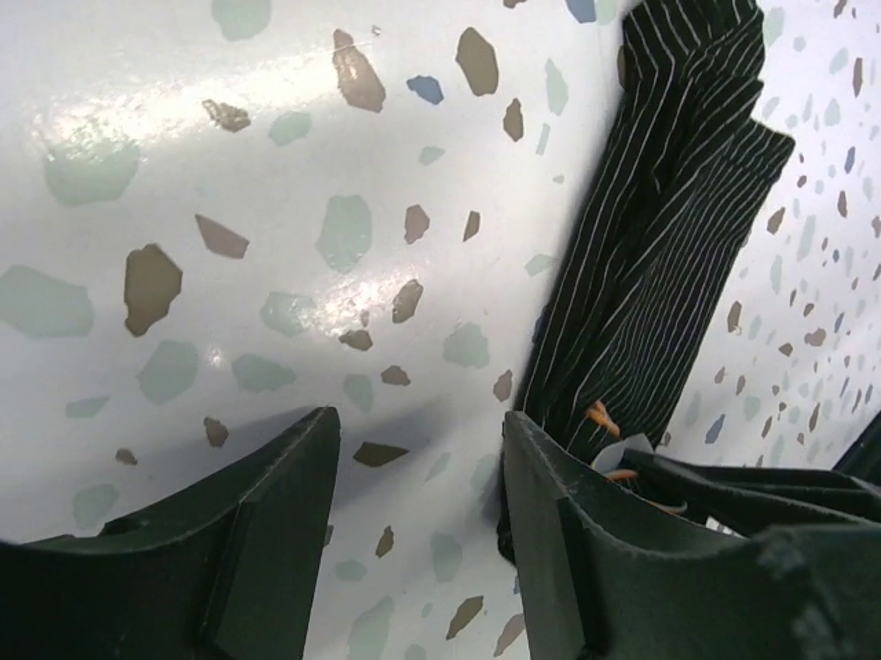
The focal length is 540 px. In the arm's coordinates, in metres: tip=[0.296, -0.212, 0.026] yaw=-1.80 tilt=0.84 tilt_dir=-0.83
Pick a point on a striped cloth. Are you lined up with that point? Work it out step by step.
Striped cloth: pixel (690, 168)
Spot straight below the gripper: (389, 405)
Offset right in the image ≈ 0.120 m
Offset up in the image ≈ 0.077 m
Image right, in the arm's axes = (cos(yaw), sin(yaw)) = (cos(-1.80), sin(-1.80)) = (-0.227, -0.974)
Image up, in the arm's axes = (-sin(yaw), cos(yaw)) = (0.974, -0.227)
Move = offset right × image right + offset up × image up = 0.120 × (-0.227, -0.974) + 0.077 × (0.974, -0.227) = (0.048, -0.134) m
Target = tip + move = (0.296, -0.212) + (0.048, -0.134) = (0.344, -0.346) m
Length of the move = √(0.048² + (-0.134)²) = 0.142 m
Lined up (within 0.02 m)? 0.142 ≥ 0.02, so no
